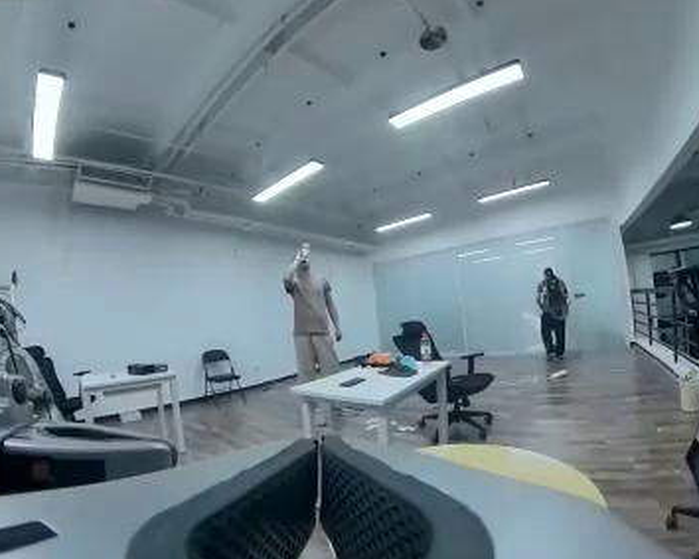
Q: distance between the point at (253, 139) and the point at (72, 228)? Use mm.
2770 millimetres.
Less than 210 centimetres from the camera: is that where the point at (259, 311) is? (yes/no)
No.
